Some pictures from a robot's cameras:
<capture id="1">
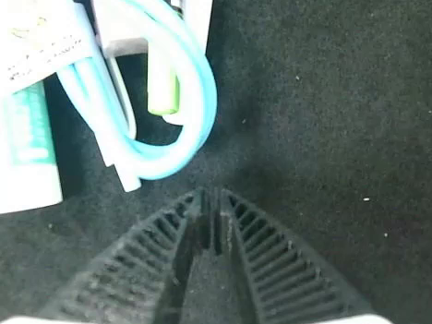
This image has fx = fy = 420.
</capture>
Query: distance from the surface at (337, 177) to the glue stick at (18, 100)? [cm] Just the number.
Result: 12.1
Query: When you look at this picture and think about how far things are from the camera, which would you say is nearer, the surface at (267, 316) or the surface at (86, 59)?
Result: surface at (267, 316)
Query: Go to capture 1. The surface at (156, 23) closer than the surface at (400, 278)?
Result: yep
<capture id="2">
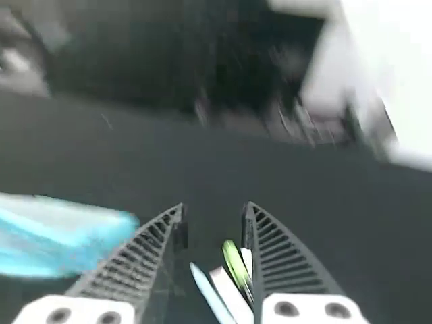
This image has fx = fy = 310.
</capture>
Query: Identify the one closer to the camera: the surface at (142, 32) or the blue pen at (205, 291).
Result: blue pen at (205, 291)
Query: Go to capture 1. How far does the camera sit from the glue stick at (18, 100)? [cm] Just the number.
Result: 15.1
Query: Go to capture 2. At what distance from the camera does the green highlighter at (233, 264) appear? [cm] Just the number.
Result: 32.8
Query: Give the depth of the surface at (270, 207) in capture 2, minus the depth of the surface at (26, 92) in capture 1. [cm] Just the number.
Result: 23.7
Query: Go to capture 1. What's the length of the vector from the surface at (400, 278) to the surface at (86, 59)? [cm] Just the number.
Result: 14.2
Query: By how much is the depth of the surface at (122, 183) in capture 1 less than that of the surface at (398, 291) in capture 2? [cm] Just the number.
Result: 16.6
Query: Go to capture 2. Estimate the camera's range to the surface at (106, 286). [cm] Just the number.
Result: 8.3
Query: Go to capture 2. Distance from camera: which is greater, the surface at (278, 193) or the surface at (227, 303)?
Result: surface at (278, 193)
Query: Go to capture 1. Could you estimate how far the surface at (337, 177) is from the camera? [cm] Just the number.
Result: 16.1
